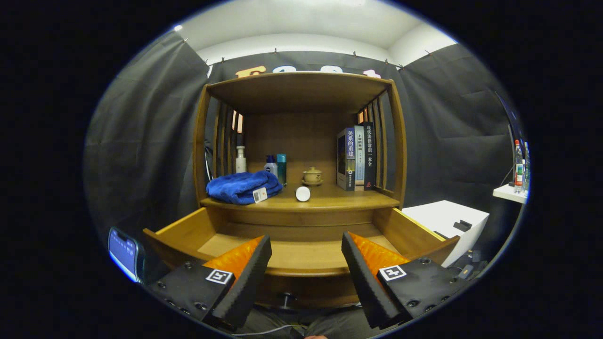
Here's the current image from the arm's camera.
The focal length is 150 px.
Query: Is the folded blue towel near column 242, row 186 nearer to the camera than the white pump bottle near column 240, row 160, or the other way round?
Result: folded blue towel
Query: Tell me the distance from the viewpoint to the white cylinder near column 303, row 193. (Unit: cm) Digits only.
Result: 40.6
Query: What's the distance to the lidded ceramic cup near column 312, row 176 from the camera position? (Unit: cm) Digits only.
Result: 62.4
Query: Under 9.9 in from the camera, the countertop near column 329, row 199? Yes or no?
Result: No
